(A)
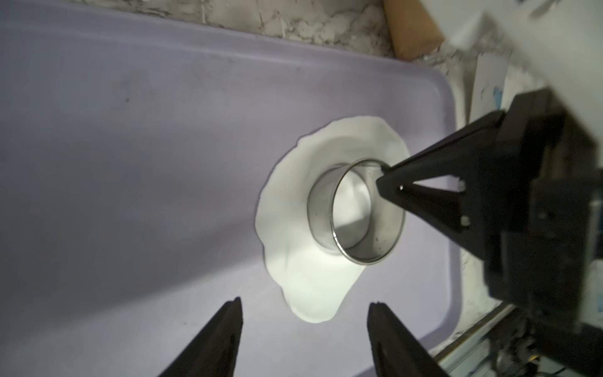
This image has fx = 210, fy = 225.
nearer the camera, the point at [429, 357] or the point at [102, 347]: the point at [429, 357]
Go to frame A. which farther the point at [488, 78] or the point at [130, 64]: the point at [488, 78]
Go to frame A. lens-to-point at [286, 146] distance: 16 cm
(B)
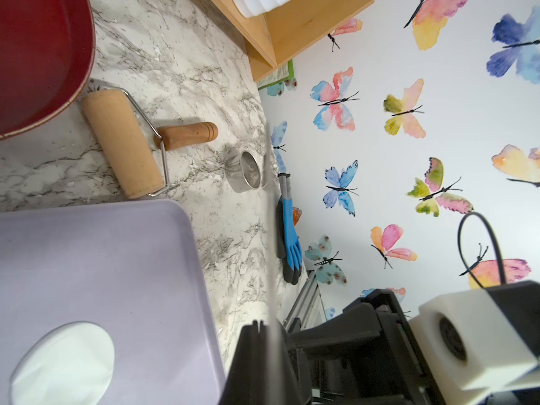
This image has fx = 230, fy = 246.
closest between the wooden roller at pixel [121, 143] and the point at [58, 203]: the point at [58, 203]
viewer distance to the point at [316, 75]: 65 cm
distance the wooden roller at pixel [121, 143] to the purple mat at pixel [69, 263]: 11 cm
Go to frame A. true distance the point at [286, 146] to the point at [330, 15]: 11 cm
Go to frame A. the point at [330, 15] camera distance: 18 cm
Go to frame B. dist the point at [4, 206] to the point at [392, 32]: 75 cm
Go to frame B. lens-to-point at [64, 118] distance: 20 cm
